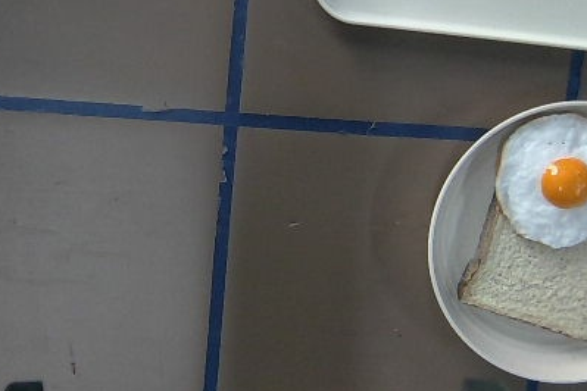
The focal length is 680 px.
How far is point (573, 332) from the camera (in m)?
0.481
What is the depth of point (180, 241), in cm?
49.7
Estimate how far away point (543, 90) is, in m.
0.483
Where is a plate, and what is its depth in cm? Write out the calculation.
Position in the image: (528, 350)
Edge pixels: (544, 106), (544, 381)
Span in the image = 381 - 106 = 275 px
Actual span ≈ 19.3 cm
Distance from the camera = focal length · actual span / span in the image = 680 · 19.3 / 275 = 47.7 cm
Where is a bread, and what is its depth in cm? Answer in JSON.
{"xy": [567, 290], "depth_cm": 47.9}
